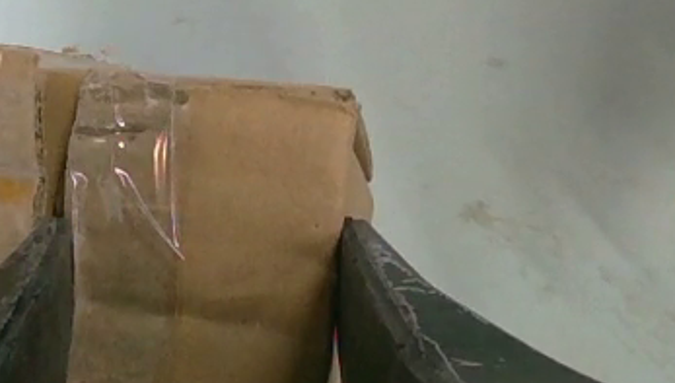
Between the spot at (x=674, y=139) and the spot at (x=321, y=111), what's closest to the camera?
spot at (x=321, y=111)

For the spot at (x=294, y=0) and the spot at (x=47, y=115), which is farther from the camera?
spot at (x=294, y=0)

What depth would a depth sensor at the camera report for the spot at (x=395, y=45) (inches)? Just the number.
15

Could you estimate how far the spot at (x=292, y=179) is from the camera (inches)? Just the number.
5

